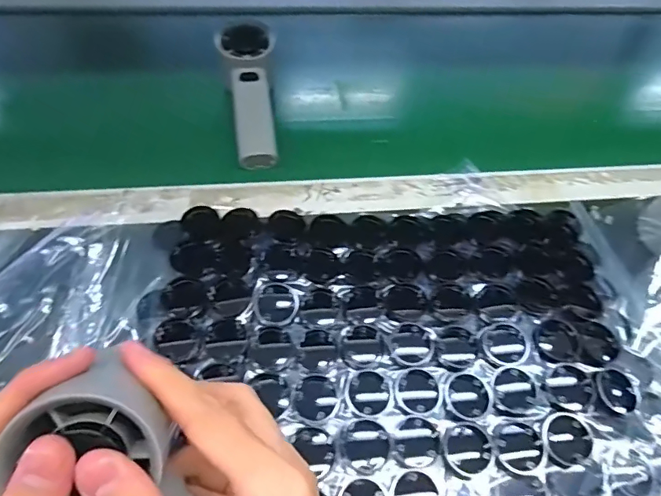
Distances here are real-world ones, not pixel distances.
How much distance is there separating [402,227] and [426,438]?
0.517 feet

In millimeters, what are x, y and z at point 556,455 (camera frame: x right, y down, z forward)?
(142, 131, 296)

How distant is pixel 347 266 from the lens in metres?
0.355

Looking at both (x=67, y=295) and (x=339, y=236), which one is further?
(x=339, y=236)

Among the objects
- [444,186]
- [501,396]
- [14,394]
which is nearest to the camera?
[14,394]

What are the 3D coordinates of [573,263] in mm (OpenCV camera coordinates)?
(194, 12, 369)

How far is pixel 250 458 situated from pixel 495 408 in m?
0.196

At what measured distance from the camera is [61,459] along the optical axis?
0.162 meters

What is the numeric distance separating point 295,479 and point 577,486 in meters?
0.210

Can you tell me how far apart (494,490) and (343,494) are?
0.093m

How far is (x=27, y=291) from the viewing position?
0.302 meters

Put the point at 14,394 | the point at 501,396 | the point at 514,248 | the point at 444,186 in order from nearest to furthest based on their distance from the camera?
the point at 14,394 < the point at 501,396 < the point at 514,248 < the point at 444,186

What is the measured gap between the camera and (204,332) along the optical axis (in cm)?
32.5

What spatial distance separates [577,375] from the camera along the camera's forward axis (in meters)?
0.315

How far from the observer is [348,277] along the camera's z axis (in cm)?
35.1

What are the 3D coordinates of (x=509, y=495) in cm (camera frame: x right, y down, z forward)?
(10.9, 15.0, 28.5)

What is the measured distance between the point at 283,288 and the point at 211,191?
12.2 cm

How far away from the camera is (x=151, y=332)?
1.054 feet

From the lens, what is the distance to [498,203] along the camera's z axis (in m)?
0.412

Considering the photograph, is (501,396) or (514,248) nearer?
(501,396)

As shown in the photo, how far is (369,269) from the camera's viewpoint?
357 millimetres

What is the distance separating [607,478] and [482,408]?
8.2 cm
